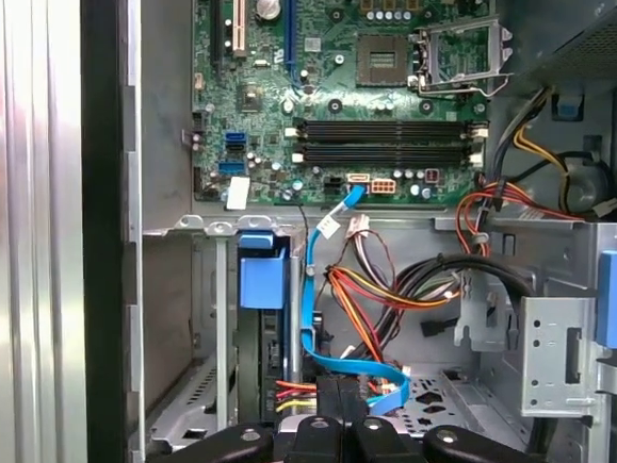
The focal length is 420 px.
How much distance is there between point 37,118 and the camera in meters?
0.377

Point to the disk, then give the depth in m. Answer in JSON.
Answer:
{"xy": [261, 284], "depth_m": 0.216}

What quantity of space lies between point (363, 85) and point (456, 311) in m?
0.206

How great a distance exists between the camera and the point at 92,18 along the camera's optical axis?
19.7cm

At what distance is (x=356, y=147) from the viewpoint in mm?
342

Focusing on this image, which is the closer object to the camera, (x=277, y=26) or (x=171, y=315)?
(x=171, y=315)

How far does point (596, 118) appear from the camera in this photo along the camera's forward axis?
348 millimetres

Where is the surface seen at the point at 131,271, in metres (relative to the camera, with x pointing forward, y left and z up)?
(0.208, 0.088, -0.020)

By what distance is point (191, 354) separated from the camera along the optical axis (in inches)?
13.99

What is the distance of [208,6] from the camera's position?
34.7 cm

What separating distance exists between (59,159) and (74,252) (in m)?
0.086

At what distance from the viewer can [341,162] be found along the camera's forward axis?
1.124ft

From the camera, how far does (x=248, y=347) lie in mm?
222

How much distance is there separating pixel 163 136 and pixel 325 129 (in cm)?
12.6

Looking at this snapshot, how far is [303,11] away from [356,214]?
0.569 feet

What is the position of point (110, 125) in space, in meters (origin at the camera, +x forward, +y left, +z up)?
(0.199, 0.094, 0.051)

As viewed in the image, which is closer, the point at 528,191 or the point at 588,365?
the point at 588,365

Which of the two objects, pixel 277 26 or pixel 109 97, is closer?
pixel 109 97
